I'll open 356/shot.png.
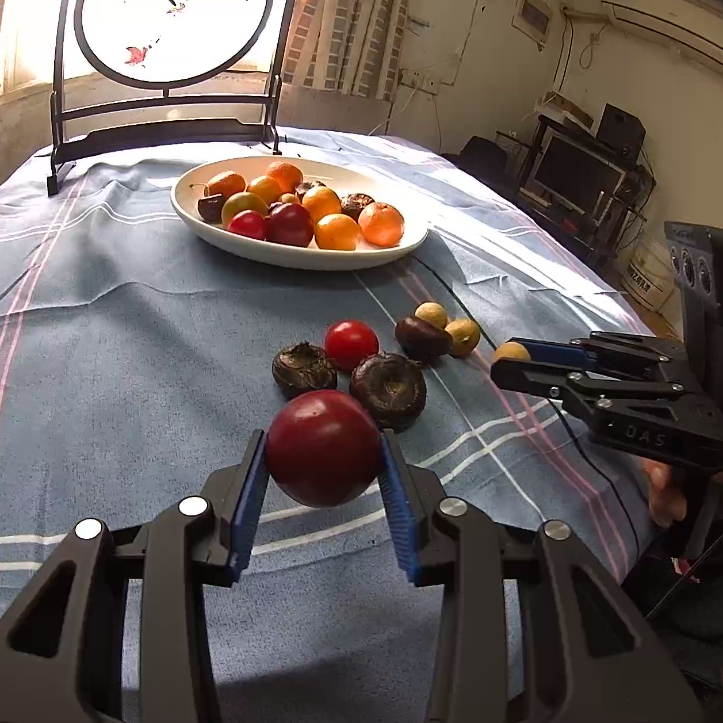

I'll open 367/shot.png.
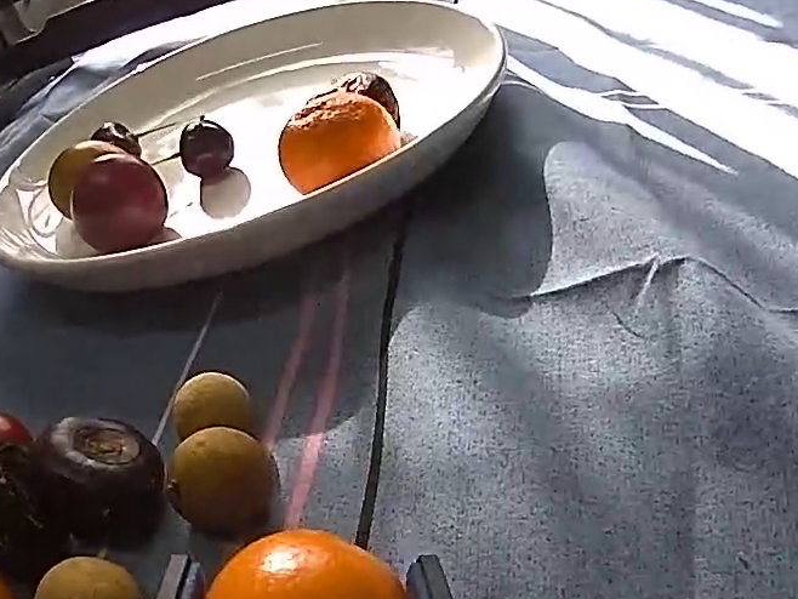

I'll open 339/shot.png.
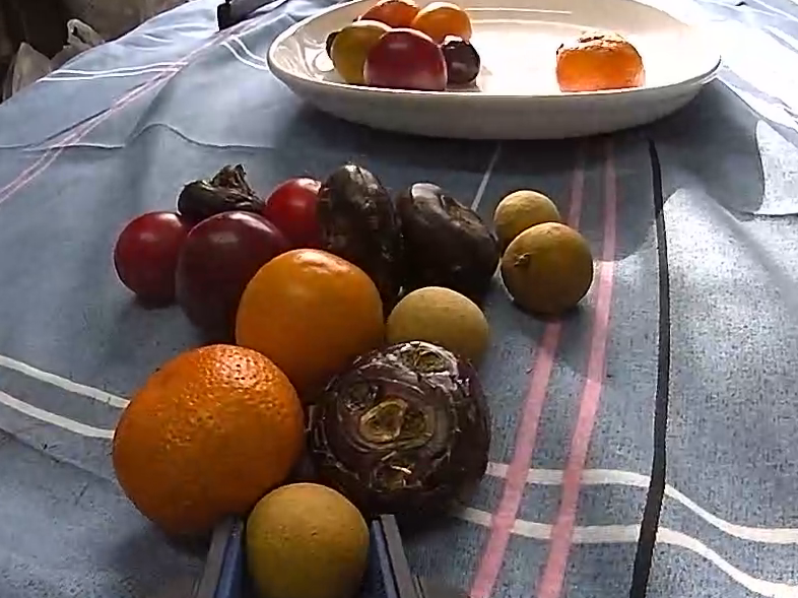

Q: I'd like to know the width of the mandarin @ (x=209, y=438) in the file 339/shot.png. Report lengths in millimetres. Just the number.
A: 43
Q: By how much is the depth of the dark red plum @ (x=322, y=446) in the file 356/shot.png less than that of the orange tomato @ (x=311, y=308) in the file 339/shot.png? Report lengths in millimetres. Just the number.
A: 50
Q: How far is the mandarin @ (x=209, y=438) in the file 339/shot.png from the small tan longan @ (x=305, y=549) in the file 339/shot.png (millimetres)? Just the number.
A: 29
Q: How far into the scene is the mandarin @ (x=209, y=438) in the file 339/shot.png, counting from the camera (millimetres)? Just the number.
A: 121
